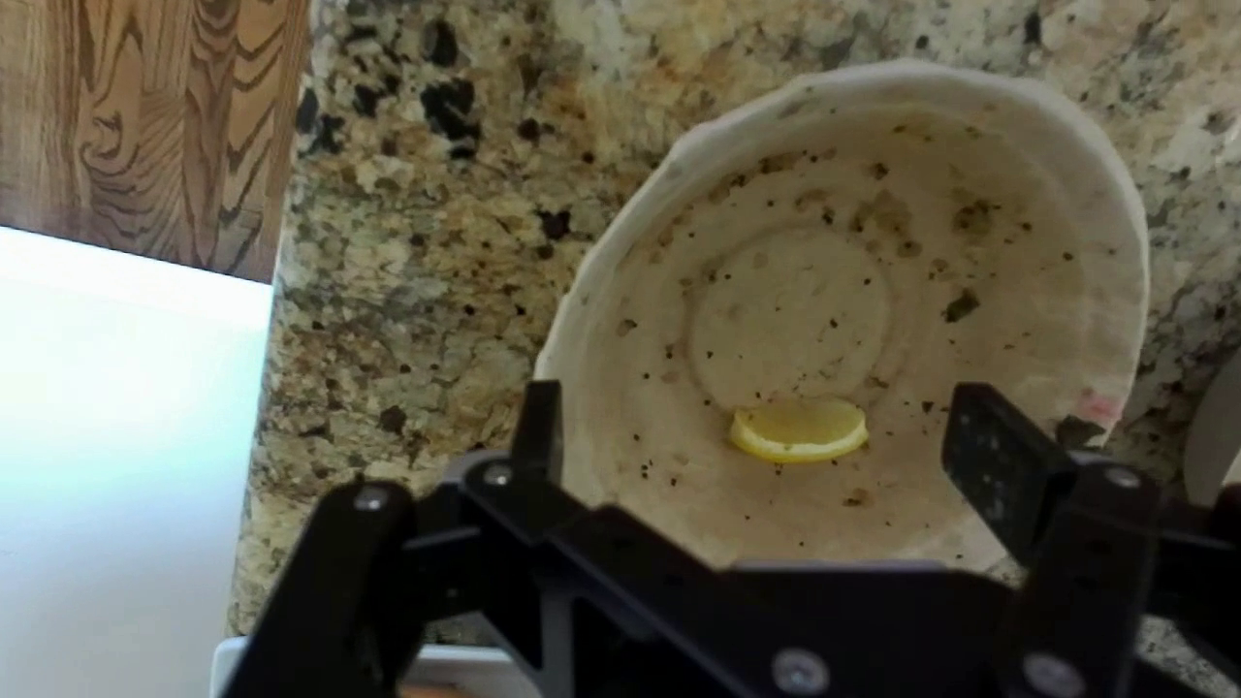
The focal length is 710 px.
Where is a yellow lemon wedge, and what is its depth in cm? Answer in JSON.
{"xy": [808, 429], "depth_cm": 28.5}
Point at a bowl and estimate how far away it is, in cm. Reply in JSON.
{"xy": [873, 245], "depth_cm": 27.3}
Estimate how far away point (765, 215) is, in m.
0.261
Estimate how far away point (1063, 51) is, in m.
0.255
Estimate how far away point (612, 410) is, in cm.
26.4
